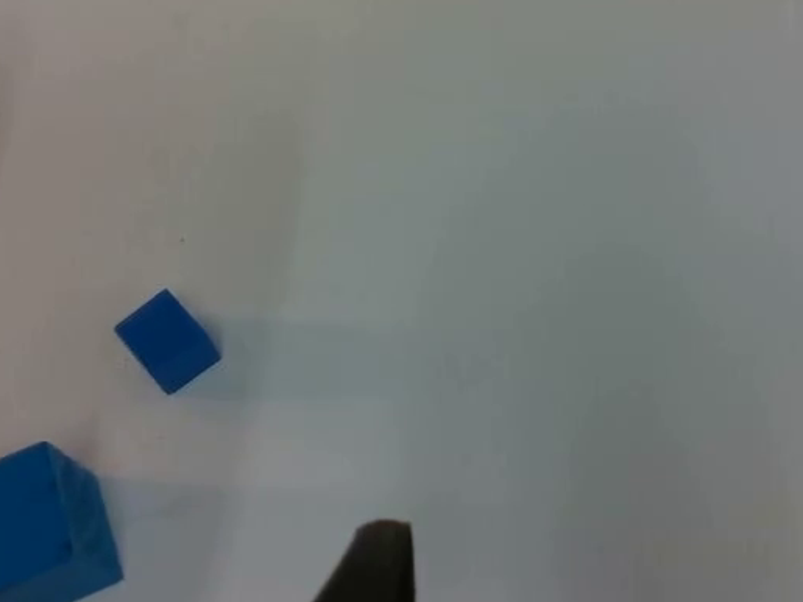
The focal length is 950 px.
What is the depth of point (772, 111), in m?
0.481
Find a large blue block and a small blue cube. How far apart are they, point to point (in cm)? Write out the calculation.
Large blue block: pixel (36, 549), depth ≈ 35.6 cm
Small blue cube: pixel (167, 342), depth ≈ 41.3 cm
Difference in the image plane ≈ 8.2 cm
Depth difference = 41.3 - 35.6 = 5.7 cm
Straight-line distance = √(difference in the image plane² + depth difference²) = √(8.2² + 5.7²) = 10.0 cm
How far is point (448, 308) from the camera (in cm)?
44.4
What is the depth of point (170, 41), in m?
0.525
